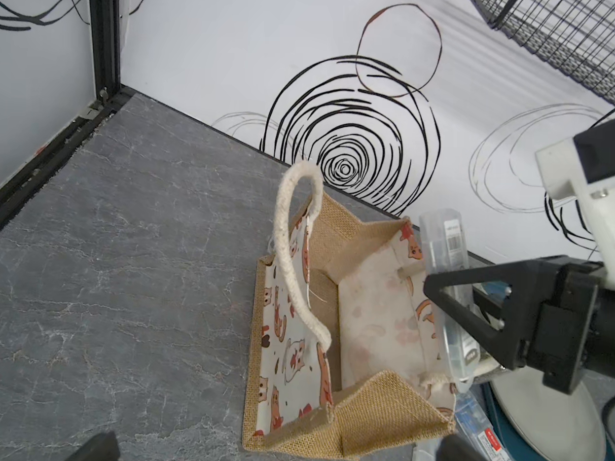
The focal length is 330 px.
- range to the bag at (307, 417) from gripper tips: 16.3 cm.
